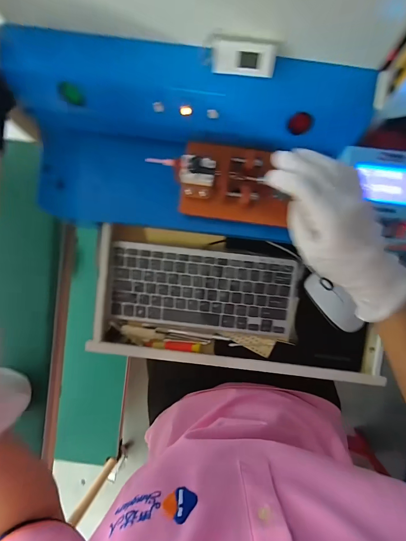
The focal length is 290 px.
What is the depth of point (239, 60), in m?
0.28
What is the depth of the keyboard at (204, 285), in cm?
44.8
